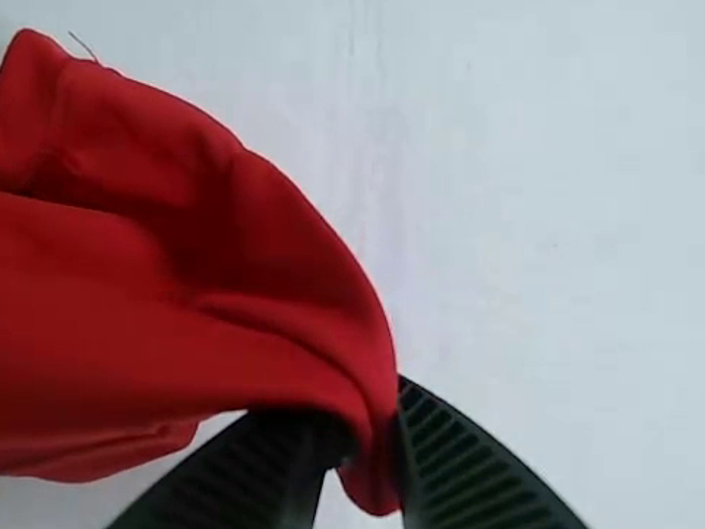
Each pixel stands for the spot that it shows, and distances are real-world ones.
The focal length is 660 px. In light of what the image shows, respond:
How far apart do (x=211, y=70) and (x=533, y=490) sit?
0.532 ft

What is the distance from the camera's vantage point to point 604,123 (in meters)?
0.219

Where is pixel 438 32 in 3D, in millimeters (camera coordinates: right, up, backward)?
(28, 75, -217)

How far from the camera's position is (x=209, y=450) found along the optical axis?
0.345ft

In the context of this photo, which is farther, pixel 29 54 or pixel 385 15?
pixel 385 15

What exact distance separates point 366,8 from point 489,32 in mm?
41

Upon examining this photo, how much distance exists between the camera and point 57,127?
17.1cm

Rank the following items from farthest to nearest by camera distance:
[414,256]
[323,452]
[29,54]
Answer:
[414,256] > [29,54] > [323,452]

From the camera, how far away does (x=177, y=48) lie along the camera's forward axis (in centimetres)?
20.7

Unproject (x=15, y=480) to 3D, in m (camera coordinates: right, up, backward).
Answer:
(-0.094, -0.060, -0.189)

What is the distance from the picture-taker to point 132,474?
18.6 centimetres

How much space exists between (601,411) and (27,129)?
0.605ft

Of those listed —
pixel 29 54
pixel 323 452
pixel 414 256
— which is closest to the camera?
pixel 323 452

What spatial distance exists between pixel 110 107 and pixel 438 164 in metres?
0.096

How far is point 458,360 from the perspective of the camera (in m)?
0.205

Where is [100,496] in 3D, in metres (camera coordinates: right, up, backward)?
(-0.070, -0.065, -0.188)

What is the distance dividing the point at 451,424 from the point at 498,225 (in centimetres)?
11.0

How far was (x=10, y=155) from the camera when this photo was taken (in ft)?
0.556

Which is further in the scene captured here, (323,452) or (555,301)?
(555,301)

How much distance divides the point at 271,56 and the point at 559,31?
0.316 feet

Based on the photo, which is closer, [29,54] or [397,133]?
[29,54]

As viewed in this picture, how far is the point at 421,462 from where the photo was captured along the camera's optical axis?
0.341 feet

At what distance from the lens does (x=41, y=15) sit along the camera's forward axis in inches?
8.04
